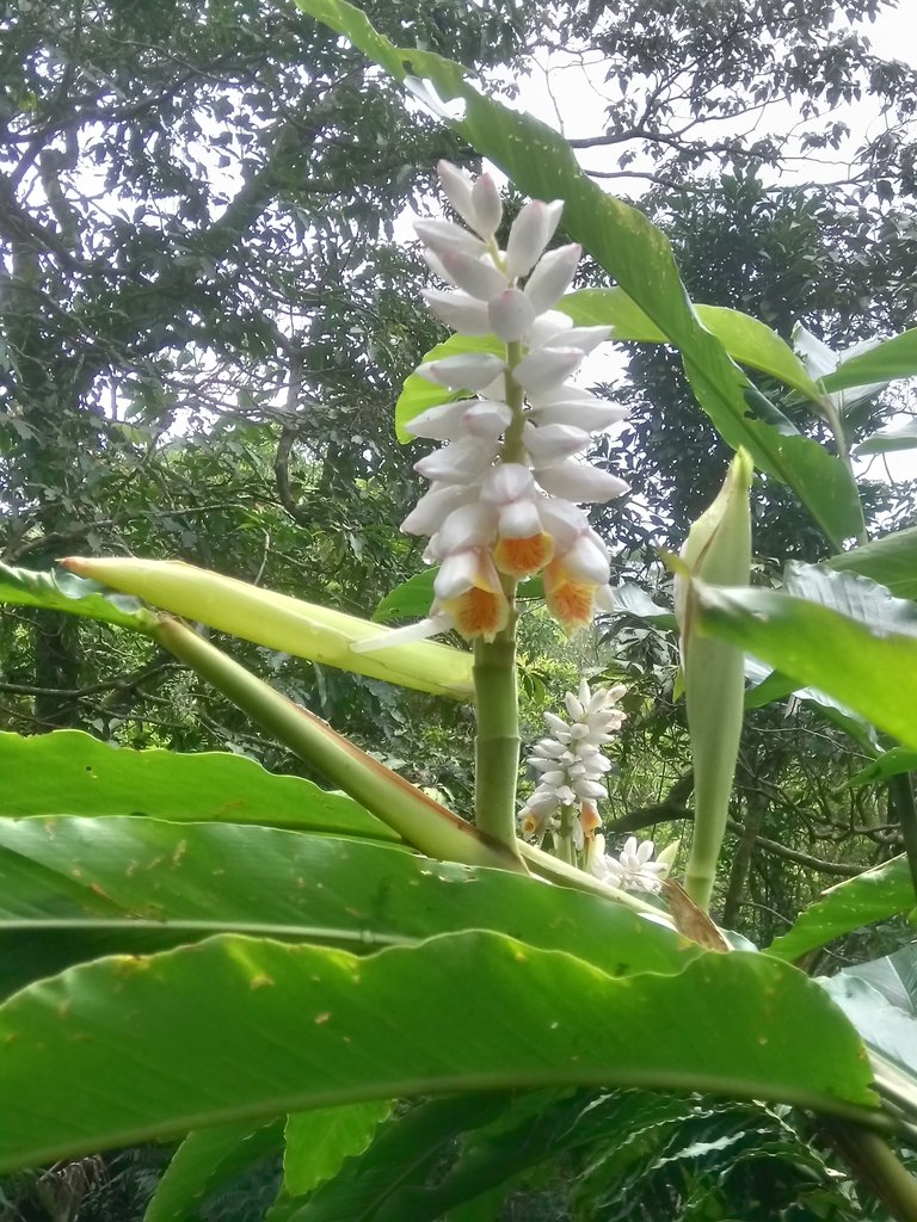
**What's the biggest dimension of the green stem located at (498, 679), in mm? Roughly is fine.**
229

**Measure the width of the shell ginger plant located at (508, 460) from the image. In mm, please. Roughly is fine.**
99

**Looking at the yellow-green leaf sheath located at (283, 622), how wide is it, in mm? Roughly is fine.**
26

**Is the green stem located at (498, 679)'s width bigger than 50 millimeters?**
No

**Could you estimate how far the green stem located at (498, 679) is from the camera, in mm? Roughly is fine.**
583

**How far should the jaws open to grab the pointed green bud located at (712, 666), in mm? Roughly is fine.**
29

